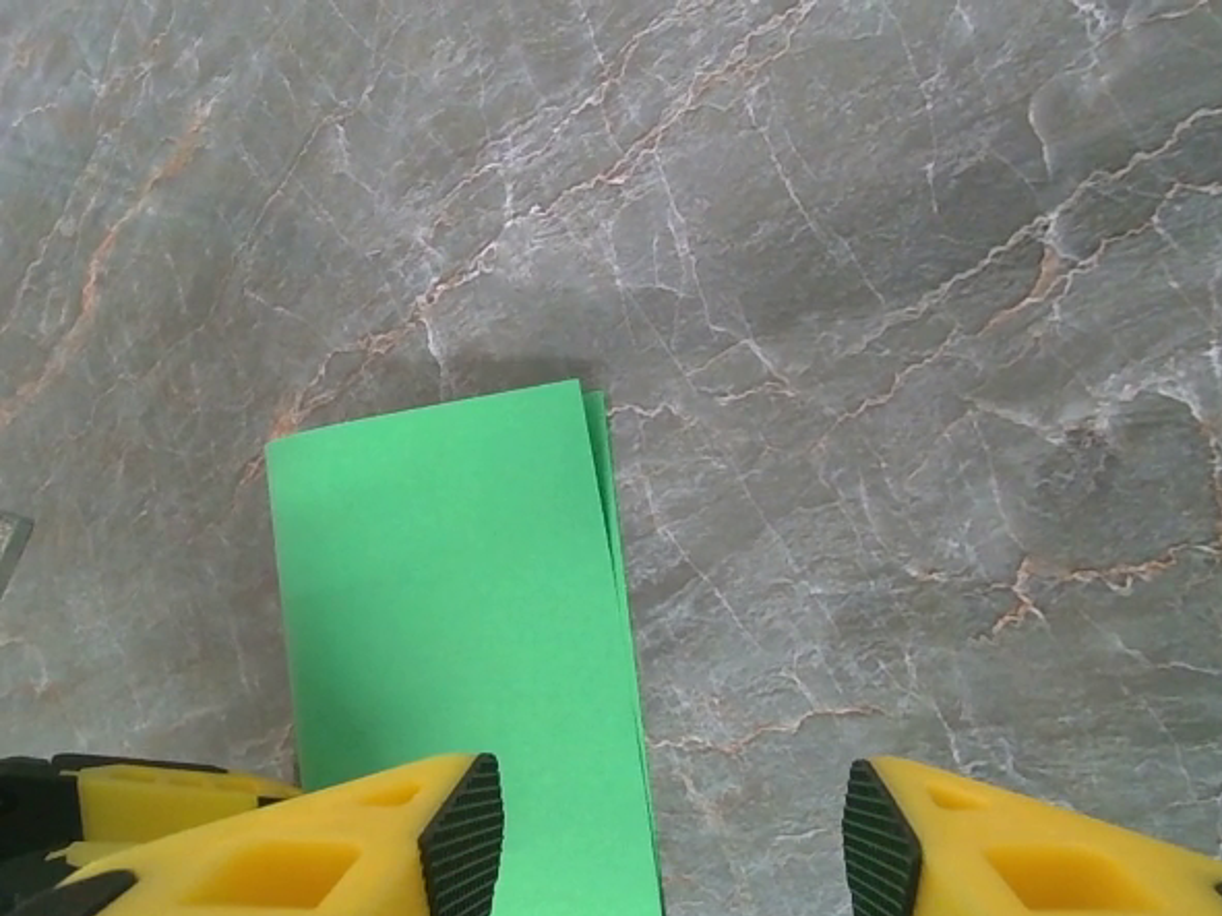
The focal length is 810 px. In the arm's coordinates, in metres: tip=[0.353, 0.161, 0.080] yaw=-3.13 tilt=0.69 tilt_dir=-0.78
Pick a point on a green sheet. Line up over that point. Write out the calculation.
Green sheet: pixel (447, 536)
Where the gripper would land: (846, 683)
Offset right in the picture ~ -0.089 m
Offset up in the picture ~ 0.026 m
Picture right, in the arm's axes = (cos(yaw), sin(yaw)) = (cos(-3.13), sin(-3.13)) = (-1.000, -0.012)
Picture up, in the arm's axes = (-sin(yaw), cos(yaw)) = (0.012, -1.000)
Move = offset right * picture right + offset up * picture up = -0.089 * (-1.000, -0.012) + 0.026 * (0.012, -1.000) = (0.089, -0.025) m
Target = tip + move = (0.353, 0.161) + (0.089, -0.025) = (0.442, 0.136) m
Length of the move = sqrt(0.089**2 + (-0.025)**2) = 0.092 m
Lined up before moving (within 0.02 m)? 0.092 >= 0.02, so no
